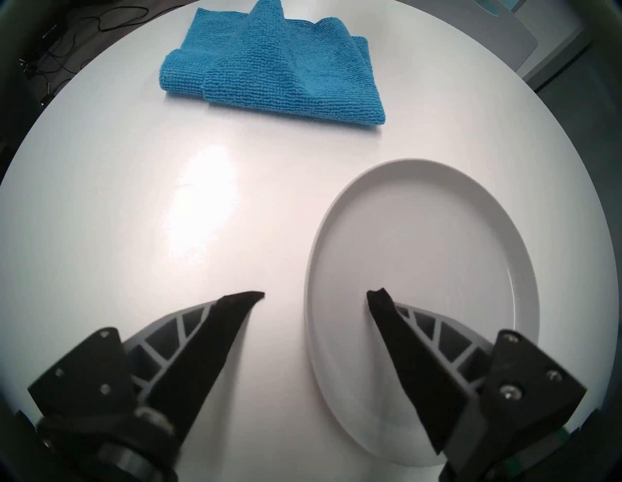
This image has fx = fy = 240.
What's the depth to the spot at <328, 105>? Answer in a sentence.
The distance from the camera to the spot at <328, 105> is 153 mm.

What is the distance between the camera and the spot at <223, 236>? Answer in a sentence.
The spot at <223, 236> lies at roughly 127 mm from the camera.

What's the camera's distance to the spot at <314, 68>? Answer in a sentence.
Relative to the camera, the spot at <314, 68> sits at a depth of 167 mm.

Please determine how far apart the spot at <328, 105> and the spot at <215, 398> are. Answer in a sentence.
Between the spot at <328, 105> and the spot at <215, 398>, the distance is 182 mm.

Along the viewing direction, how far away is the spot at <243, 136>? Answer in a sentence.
Looking through the camera, the spot at <243, 136> is about 148 mm away.

